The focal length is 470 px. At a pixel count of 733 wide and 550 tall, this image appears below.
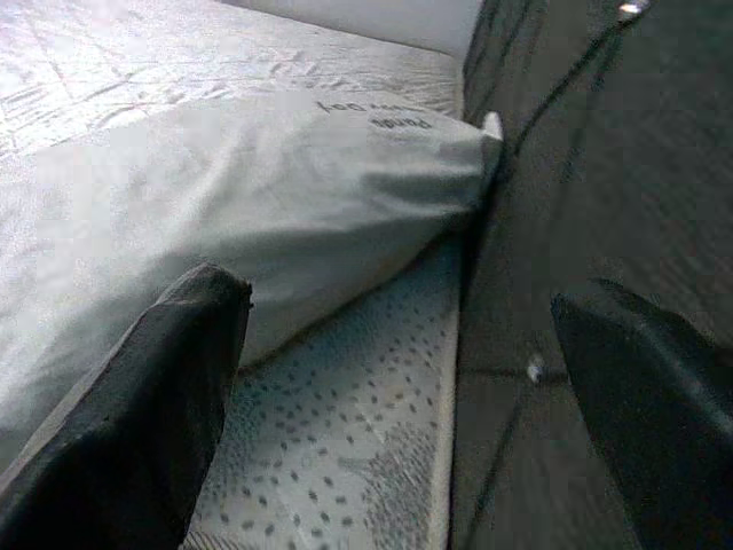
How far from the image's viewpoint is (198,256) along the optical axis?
32.4 centimetres

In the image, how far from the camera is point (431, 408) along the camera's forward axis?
0.435 metres

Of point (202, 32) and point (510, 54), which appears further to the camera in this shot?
point (202, 32)

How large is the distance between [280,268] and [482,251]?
233 millimetres

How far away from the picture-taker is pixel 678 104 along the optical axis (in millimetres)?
201

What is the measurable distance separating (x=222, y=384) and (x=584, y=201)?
24.6 cm

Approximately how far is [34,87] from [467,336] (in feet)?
2.711

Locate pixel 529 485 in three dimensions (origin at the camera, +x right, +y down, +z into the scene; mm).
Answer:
(87, 116, 250)

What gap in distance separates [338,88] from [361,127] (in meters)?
0.580

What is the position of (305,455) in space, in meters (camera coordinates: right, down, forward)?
(-0.052, 0.153, 0.382)

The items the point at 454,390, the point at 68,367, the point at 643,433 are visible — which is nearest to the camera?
the point at 643,433

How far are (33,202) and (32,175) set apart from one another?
43 millimetres

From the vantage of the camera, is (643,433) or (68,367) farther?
(68,367)

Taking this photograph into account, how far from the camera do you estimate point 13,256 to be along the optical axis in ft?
1.008

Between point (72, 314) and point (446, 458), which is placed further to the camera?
point (446, 458)

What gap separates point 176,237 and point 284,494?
210 millimetres

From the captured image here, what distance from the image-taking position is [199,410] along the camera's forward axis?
0.075m

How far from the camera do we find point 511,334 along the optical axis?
0.339m

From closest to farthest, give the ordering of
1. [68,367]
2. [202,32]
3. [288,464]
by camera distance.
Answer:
[68,367] < [288,464] < [202,32]

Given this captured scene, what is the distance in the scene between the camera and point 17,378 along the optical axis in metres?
0.257

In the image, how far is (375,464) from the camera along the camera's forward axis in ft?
1.265

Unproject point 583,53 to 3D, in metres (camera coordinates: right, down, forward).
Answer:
(0.157, -0.158, 0.337)

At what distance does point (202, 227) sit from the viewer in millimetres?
339
